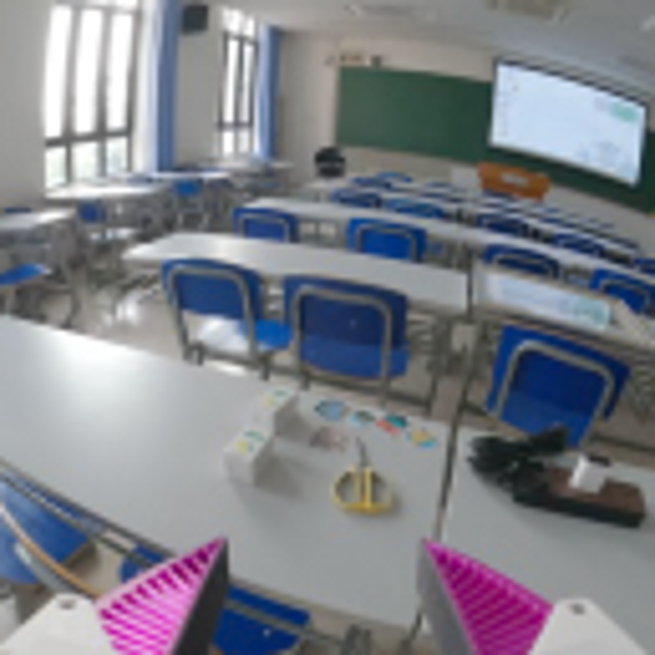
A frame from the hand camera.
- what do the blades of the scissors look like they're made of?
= The blades look like metal.
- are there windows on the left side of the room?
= Yes, there are.
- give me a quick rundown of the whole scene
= It's a classroom with rows of pale tables and blue chairs facing a green board at the front. The nearest table has scissors, two small white boxes and some colourful flat pieces, with a dark object and black cable to the right. Two magenta ribbed gripper fingers show at the bottom edge.
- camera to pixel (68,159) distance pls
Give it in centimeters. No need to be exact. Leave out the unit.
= 358
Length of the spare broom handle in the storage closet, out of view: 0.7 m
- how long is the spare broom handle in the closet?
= The spare broom handle is 0.7 m long.
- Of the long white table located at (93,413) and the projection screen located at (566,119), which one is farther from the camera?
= projection screen
